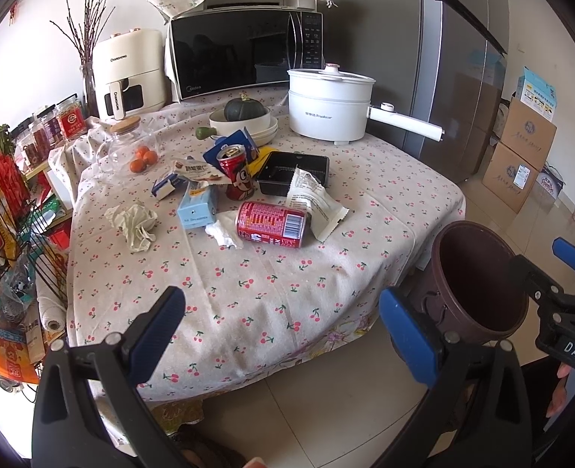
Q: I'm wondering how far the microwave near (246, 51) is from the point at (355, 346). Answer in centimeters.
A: 81.6 cm
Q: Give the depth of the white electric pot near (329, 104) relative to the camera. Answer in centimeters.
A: 46.7 cm
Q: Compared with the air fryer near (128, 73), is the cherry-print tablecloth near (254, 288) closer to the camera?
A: yes
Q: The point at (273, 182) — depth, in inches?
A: 13.9 in
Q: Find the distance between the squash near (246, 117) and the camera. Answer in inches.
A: 18.8 in
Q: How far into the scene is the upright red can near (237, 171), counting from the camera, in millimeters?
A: 343 mm
